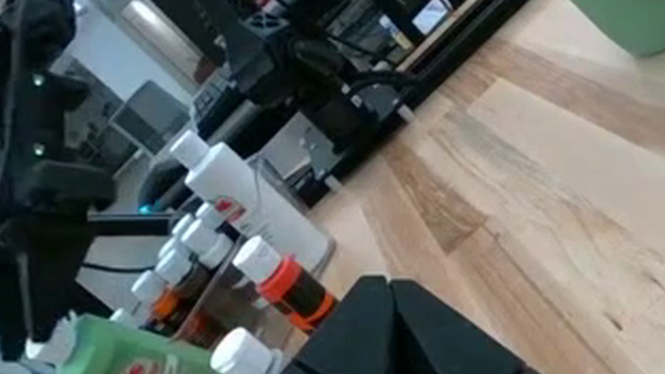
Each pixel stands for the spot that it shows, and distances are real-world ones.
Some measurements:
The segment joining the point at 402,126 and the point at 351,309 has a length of 64.7 centimetres.
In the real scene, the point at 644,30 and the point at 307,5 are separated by 75.6 centimetres, point to point.
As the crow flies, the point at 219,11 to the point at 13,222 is 34.1 centimetres.
